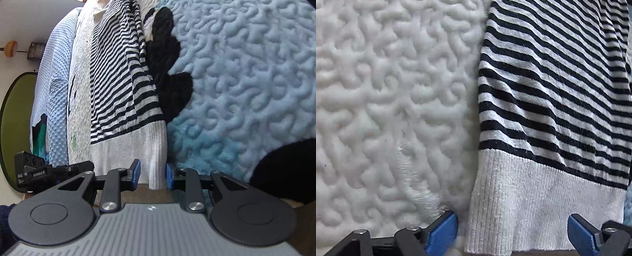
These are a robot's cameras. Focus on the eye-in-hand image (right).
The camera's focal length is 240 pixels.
Q: How far into the scene is the black-and-white striped sweater at (553, 71), counting from the camera? Reply in plain English.
A: The black-and-white striped sweater at (553, 71) lies at roughly 7.4 inches from the camera.
Q: I need to know: is the surface at (620, 74) over 5 inches from the camera?
A: yes
Q: depth from camera for the surface at (453, 81)
Reply in plain English.
A: In this image, the depth of the surface at (453, 81) is roughly 6.2 inches.
Q: which is nearer, the surface at (629, 39) or the surface at (387, 16)
Reply in plain English.
A: Checking the surface at (629, 39) against the surface at (387, 16), the one with less depth is the surface at (387, 16).
Q: What's the depth of the surface at (363, 25) in this frame? Reply in plain English.
A: In this image, the depth of the surface at (363, 25) is roughly 5.2 inches.
Q: What distance separates the surface at (476, 92) from the camera? Reply in plain English.
A: The surface at (476, 92) sits 6.5 inches from the camera.
